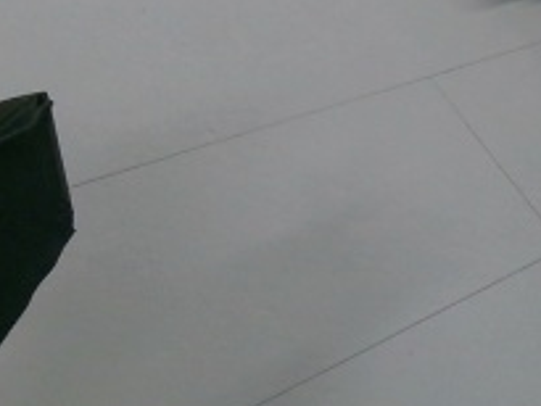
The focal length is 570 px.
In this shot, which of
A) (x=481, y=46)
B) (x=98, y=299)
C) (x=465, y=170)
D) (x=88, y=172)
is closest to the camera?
(x=98, y=299)

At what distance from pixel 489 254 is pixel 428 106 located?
0.229 feet

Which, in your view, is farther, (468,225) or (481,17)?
(481,17)

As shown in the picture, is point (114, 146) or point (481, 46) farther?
point (481, 46)

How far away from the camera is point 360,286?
0.634 ft

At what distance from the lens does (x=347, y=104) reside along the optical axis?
23.5cm

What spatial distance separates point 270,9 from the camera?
0.851ft

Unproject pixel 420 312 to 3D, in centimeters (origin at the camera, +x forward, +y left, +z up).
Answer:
(19.1, -5.0, -3.6)

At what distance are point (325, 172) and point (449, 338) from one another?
7.3cm

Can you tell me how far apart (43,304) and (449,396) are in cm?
12.7

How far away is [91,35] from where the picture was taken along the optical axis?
23.7 cm

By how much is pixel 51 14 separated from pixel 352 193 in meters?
0.15

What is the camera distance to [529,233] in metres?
0.21

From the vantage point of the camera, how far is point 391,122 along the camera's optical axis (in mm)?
232

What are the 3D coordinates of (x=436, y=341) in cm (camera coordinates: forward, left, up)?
(18.6, -5.4, -4.5)

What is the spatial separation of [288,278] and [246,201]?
0.105 feet

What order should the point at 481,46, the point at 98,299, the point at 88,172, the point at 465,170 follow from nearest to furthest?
the point at 98,299 → the point at 88,172 → the point at 465,170 → the point at 481,46

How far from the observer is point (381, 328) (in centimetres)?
18.6

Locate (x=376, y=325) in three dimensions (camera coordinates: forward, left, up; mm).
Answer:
(187, -34, -39)

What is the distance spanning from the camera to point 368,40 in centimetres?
25.6

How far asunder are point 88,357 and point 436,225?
125mm

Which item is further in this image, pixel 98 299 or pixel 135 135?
pixel 135 135

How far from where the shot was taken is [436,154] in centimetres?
22.7
